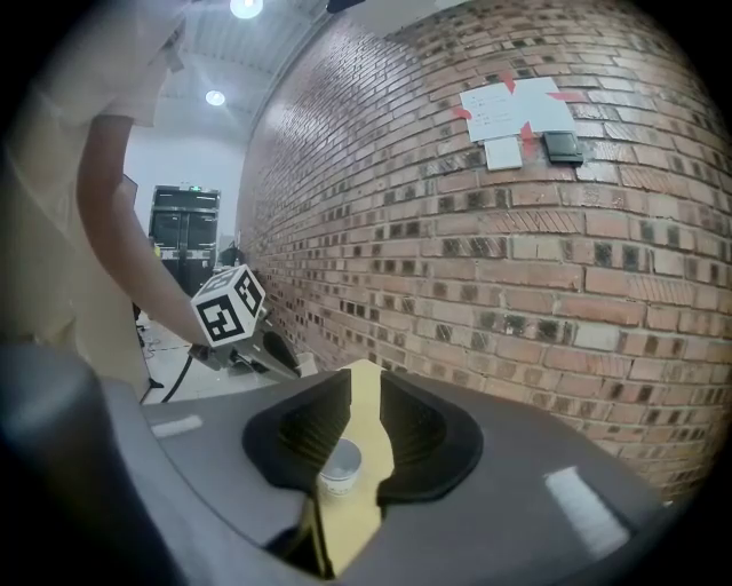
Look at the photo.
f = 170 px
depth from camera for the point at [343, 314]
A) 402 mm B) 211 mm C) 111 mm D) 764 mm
D) 764 mm
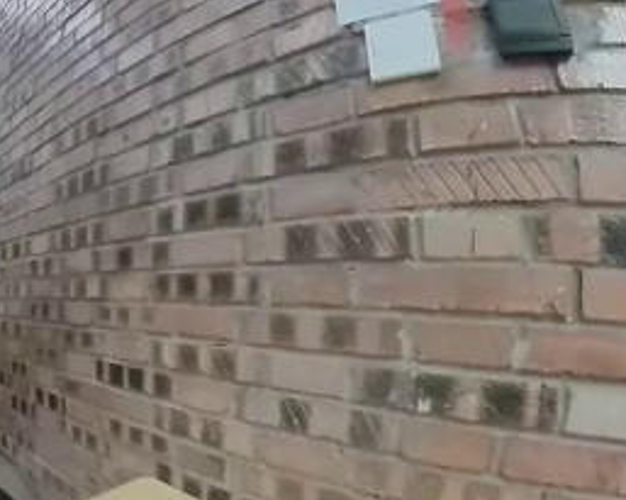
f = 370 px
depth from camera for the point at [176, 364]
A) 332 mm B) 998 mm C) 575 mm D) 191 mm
C) 575 mm
